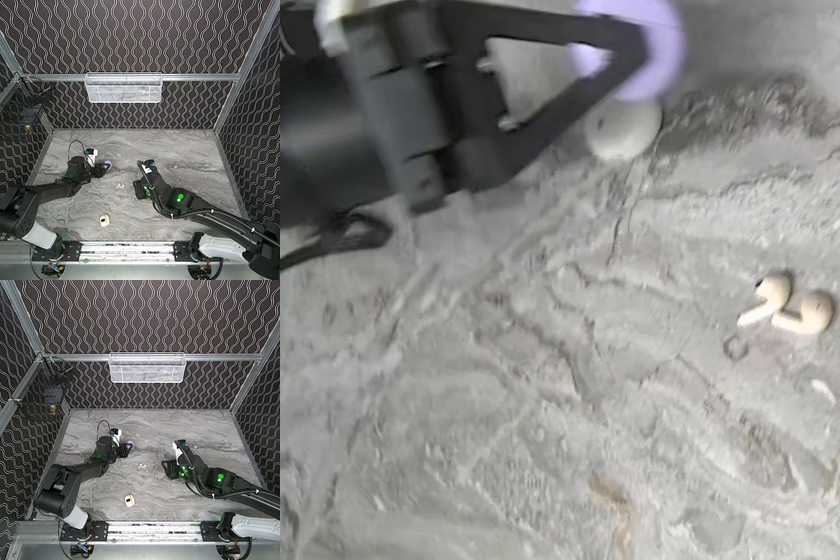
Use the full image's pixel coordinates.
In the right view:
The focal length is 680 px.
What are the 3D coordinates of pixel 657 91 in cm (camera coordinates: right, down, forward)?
(4.2, -7.7, 29.6)

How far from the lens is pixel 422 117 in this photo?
257 millimetres

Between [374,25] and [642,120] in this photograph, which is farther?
[642,120]

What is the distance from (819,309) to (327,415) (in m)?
0.322

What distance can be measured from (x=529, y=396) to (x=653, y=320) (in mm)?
82

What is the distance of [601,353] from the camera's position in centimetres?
38.4

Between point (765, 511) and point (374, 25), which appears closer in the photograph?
point (374, 25)

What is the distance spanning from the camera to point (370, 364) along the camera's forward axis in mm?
489

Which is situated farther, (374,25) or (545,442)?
(545,442)

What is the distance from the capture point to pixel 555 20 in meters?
0.273

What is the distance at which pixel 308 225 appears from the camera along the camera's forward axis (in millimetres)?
288

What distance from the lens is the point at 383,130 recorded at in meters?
0.258

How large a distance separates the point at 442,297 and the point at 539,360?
0.091m

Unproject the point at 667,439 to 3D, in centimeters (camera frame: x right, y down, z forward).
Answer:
(5.5, 7.4, 34.3)

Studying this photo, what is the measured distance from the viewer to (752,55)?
387mm

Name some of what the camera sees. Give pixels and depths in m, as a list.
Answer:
- white case (624, 133): 0.401 m

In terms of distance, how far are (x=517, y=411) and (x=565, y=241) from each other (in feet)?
0.308

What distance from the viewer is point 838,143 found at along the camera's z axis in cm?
33.4
